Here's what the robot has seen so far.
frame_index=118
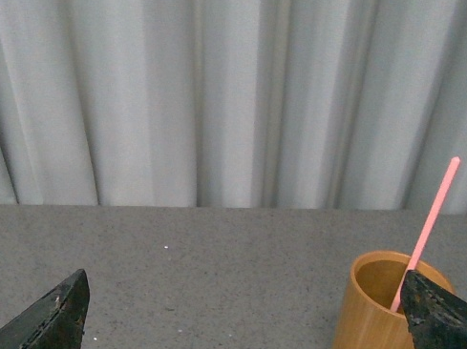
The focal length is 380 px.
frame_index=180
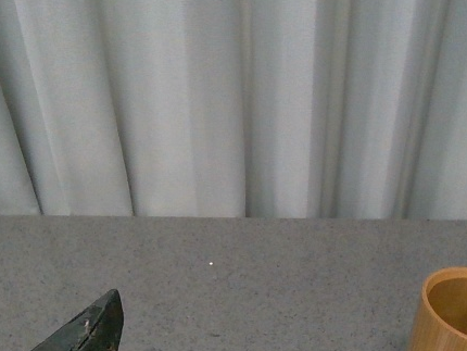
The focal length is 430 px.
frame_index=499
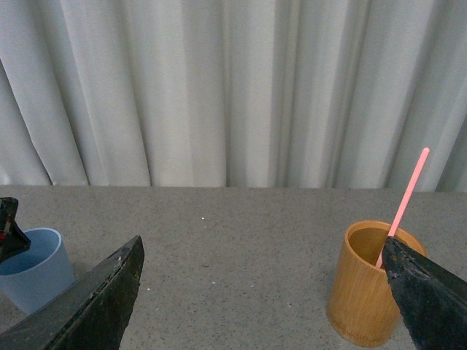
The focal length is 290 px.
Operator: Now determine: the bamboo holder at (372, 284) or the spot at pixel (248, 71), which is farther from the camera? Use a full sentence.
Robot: Ranking the bamboo holder at (372, 284) and the spot at pixel (248, 71) by depth, the farther comes out as the spot at pixel (248, 71).
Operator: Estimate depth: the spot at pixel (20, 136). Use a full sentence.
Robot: The image puts the spot at pixel (20, 136) at a depth of 0.585 m.
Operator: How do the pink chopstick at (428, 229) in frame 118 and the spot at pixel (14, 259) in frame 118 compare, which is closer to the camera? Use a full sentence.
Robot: Weighing the pink chopstick at (428, 229) in frame 118 against the spot at pixel (14, 259) in frame 118 for camera distance, the nearer is the pink chopstick at (428, 229) in frame 118.
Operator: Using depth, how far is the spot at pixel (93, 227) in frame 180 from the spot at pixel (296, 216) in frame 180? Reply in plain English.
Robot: Straight-line distance, the spot at pixel (93, 227) in frame 180 to the spot at pixel (296, 216) in frame 180: 0.298 m.
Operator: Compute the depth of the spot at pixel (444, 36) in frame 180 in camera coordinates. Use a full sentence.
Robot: From the look of it, the spot at pixel (444, 36) in frame 180 is 0.572 m from the camera.
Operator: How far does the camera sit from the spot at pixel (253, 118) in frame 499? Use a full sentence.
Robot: In camera coordinates, the spot at pixel (253, 118) in frame 499 has a depth of 0.584 m.
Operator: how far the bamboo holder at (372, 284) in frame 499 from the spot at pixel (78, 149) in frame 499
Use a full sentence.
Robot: Going straight from the bamboo holder at (372, 284) in frame 499 to the spot at pixel (78, 149) in frame 499 covers 0.610 m.
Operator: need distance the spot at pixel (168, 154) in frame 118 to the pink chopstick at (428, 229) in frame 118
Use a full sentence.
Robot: The spot at pixel (168, 154) in frame 118 and the pink chopstick at (428, 229) in frame 118 sit about 0.386 m from each other.
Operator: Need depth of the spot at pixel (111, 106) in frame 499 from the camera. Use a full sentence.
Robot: The z-distance from the camera to the spot at pixel (111, 106) in frame 499 is 0.547 m.
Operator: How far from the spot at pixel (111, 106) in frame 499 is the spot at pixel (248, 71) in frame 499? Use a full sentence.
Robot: The actual distance between the spot at pixel (248, 71) in frame 499 and the spot at pixel (111, 106) in frame 499 is close to 0.268 m.
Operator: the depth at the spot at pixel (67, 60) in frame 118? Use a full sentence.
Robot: Relative to the camera, the spot at pixel (67, 60) in frame 118 sits at a depth of 0.530 m.
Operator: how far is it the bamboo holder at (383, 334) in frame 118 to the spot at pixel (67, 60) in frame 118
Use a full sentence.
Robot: The distance separating the bamboo holder at (383, 334) in frame 118 and the spot at pixel (67, 60) in frame 118 is roughly 0.511 m.
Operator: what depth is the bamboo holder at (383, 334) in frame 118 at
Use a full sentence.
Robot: From the lens, the bamboo holder at (383, 334) in frame 118 is about 0.303 m away.
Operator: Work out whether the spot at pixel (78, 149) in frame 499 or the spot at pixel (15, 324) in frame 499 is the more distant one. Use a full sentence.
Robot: Looking at the spot at pixel (78, 149) in frame 499 and the spot at pixel (15, 324) in frame 499, the one further back is the spot at pixel (78, 149) in frame 499.
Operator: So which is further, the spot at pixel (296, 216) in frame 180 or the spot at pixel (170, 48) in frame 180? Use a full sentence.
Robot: Of the spot at pixel (296, 216) in frame 180 and the spot at pixel (170, 48) in frame 180, the one sitting further away is the spot at pixel (296, 216) in frame 180.
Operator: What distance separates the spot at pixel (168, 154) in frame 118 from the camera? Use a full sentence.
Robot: The range from the camera to the spot at pixel (168, 154) in frame 118 is 0.601 m.
